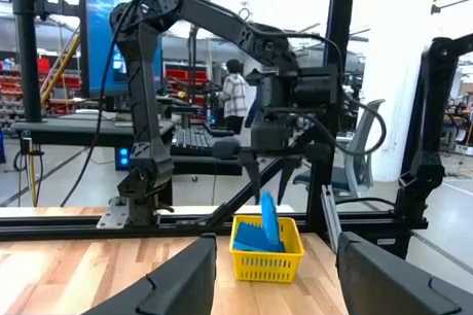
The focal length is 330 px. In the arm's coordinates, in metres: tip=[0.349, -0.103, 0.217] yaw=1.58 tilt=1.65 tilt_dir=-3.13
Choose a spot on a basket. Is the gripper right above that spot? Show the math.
Basket: pixel (266, 265)
Spot straight below the gripper: below the image
Offset right in the image ~ 0.029 m
Offset up in the image ~ 0.354 m
Image right, in the arm's axes = (cos(yaw), sin(yaw)) = (cos(1.58), sin(1.58)) = (-0.009, 1.000)
Image up, in the arm's axes = (-sin(yaw), cos(yaw)) = (-1.000, -0.009)
Move = offset right * image right + offset up * image up = 0.029 * (-0.009, 1.000) + 0.354 * (-1.000, -0.009) = (-0.354, 0.026) m
Goal = tip + move = (0.349, -0.103) + (-0.354, 0.026) = (-0.005, -0.077) m
Length of the move = sqrt((-0.354)**2 + 0.026**2) = 0.355 m
Lined up (within 0.02 m)? 0.355 >= 0.02, so no
